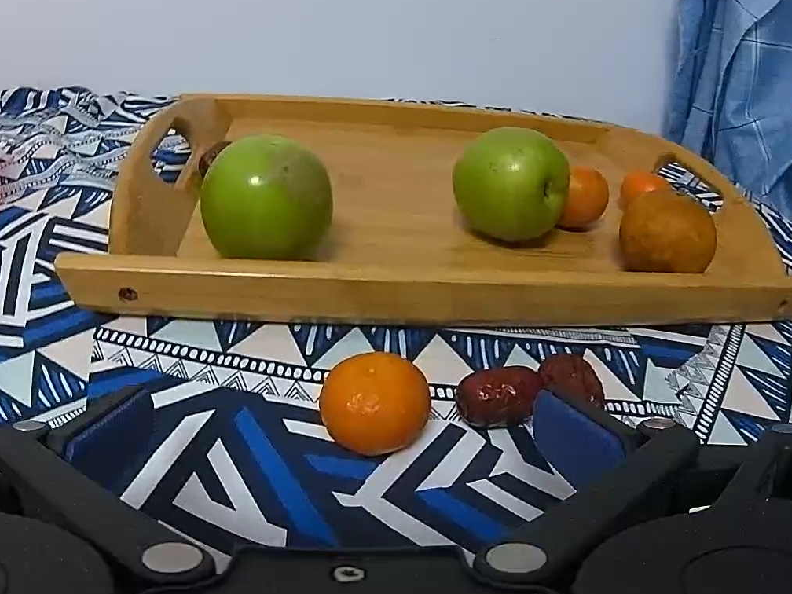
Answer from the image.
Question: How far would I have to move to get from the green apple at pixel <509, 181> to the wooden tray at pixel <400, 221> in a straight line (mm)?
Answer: Around 66 millimetres.

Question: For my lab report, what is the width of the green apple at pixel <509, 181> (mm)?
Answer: About 57 millimetres across.

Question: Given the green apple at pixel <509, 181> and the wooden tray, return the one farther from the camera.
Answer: The wooden tray, by depth.

